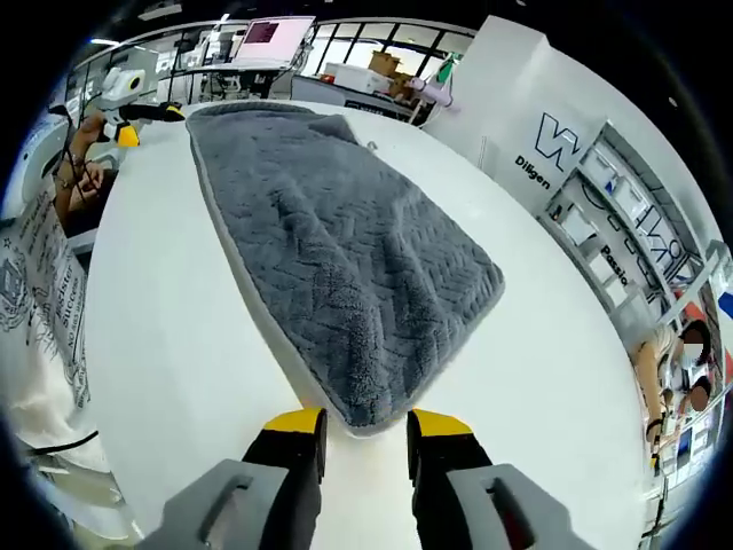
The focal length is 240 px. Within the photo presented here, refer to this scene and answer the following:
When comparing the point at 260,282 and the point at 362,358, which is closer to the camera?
the point at 362,358

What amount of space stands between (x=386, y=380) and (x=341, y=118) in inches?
19.57

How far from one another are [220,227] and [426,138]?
1052mm

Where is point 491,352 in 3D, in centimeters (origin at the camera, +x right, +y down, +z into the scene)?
(13.0, 6.1, 22.4)

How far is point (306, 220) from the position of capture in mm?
205

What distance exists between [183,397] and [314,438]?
96mm

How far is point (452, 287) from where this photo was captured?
0.243 metres

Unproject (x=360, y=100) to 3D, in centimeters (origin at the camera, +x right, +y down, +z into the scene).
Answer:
(-6.6, -192.7, 183.7)

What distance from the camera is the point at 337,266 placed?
18.5cm

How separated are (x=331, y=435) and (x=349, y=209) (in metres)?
0.226

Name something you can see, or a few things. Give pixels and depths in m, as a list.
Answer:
- plain white table (173, 345): 0.120 m

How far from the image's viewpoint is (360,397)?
5.45 inches

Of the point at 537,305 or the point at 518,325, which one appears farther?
the point at 537,305

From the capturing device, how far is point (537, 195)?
2.109 m

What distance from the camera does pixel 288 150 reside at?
0.311m

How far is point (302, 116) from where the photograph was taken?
1.424 ft

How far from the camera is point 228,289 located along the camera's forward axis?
16.2 cm

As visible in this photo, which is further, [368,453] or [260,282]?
[260,282]
